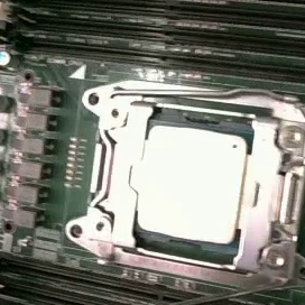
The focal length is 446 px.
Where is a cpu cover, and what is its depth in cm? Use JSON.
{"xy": [286, 197], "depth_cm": 16.6}
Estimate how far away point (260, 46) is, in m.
0.173
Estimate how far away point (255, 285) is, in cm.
17.2
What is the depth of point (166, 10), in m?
0.180
